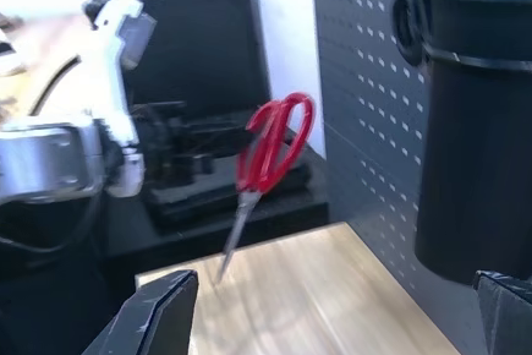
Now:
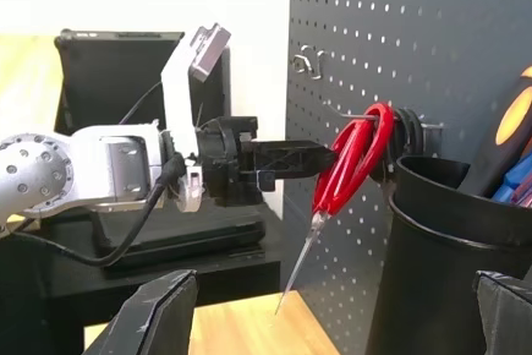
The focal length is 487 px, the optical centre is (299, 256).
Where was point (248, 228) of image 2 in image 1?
[296, 171]
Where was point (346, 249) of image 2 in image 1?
[392, 163]
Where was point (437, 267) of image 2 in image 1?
[490, 111]
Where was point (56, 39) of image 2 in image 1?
[87, 8]
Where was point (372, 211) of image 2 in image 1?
[416, 112]
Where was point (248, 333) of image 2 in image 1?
[299, 269]
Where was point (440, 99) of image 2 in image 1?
out of view
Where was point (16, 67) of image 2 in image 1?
[53, 44]
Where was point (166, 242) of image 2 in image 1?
[213, 194]
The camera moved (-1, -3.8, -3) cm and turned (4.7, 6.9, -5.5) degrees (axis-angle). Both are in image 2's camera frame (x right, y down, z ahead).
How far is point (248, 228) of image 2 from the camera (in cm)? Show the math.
In image 1: (296, 171)
Lens distortion: small
Corrected for the turn = (296, 171) rotated by (-4.7, -6.9, 5.5) degrees = (244, 209)
Parallax in y = 209 - 228 = -19 px
Pixels from centre = 209 - 256 = -47 px
Depth = (focal length * move down - pixels from centre * move ahead) / parallax = (487 * (-3.8) - (-47) * (-3)) / (-19) = (-1850.6 - 141) / (-19) = -1991.6 / (-19) = 104.8 cm
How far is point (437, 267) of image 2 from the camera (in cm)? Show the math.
In image 1: (490, 111)
Lens distortion: small
Corrected for the turn = (490, 111) rotated by (-4.7, -6.9, 5.5) degrees = (432, 173)
Parallax in y = 173 - 267 = -94 px
Pixels from centre = 173 - 256 = -83 px
Depth = (focal length * move down - pixels from centre * move ahead) / parallax = (487 * (-3.8) - (-83) * (-3)) / (-94) = (-1850.6 - 249) / (-94) = -2099.6 / (-94) = 22.3 cm
